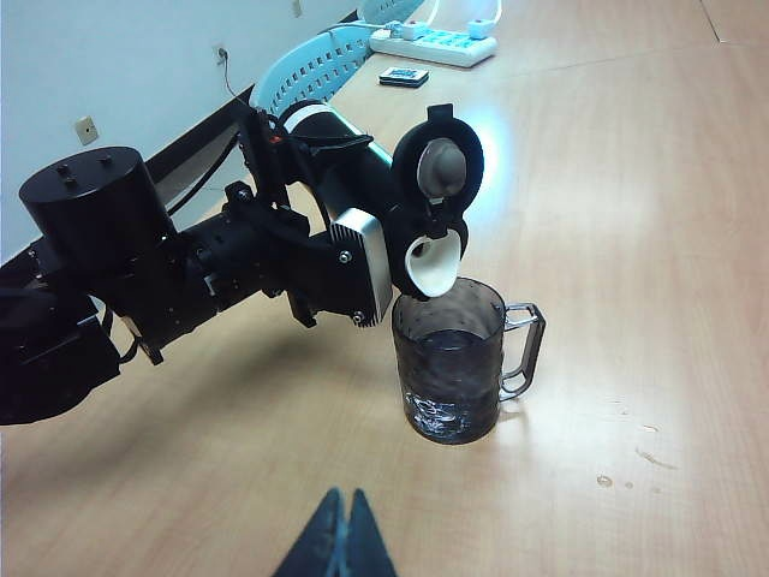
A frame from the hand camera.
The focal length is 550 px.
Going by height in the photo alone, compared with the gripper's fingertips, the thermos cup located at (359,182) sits higher.
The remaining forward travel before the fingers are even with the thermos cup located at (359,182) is 26.5 centimeters.
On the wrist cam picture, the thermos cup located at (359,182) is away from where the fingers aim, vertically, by 0.3 centimeters up.
